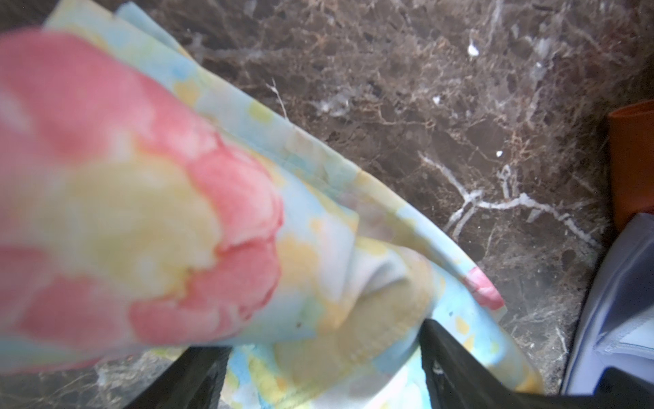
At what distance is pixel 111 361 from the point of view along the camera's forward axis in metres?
0.097

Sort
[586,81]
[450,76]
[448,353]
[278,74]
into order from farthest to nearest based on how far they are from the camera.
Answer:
[586,81], [450,76], [278,74], [448,353]

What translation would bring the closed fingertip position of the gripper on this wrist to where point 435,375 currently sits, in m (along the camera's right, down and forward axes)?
(0.041, 0.009, -0.011)

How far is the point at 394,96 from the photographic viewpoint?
0.111 m

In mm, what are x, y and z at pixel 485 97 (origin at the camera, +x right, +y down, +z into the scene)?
(90, -55, 127)

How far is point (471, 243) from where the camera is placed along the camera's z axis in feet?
0.473

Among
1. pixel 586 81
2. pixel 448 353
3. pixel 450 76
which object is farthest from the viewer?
pixel 586 81

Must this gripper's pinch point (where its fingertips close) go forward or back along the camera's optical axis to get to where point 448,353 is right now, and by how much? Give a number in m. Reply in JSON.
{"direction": "back", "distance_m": 0.021}

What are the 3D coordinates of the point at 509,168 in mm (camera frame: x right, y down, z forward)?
(115, -21, 142)

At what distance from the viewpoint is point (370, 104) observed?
4.28 inches

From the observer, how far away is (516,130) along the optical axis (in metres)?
0.138

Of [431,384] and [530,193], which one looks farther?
[530,193]

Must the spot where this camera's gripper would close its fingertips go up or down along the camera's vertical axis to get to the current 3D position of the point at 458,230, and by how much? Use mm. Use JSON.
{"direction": "up", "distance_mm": 35}

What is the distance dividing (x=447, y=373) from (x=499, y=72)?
5.63 inches

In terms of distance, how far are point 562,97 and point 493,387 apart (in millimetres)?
172

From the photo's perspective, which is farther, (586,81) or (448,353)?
(586,81)

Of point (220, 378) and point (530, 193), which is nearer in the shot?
point (220, 378)

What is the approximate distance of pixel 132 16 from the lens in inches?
3.10

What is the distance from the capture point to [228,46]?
3.47 inches

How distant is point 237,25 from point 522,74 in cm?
15.4

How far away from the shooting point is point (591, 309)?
190mm

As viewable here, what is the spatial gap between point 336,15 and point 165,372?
13.6 cm

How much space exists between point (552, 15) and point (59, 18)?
0.745 feet

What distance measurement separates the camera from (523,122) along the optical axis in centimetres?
13.8

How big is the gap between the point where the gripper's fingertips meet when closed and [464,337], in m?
0.065

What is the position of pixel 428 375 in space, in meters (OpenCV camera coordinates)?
(0.040, 0.062, 0.088)
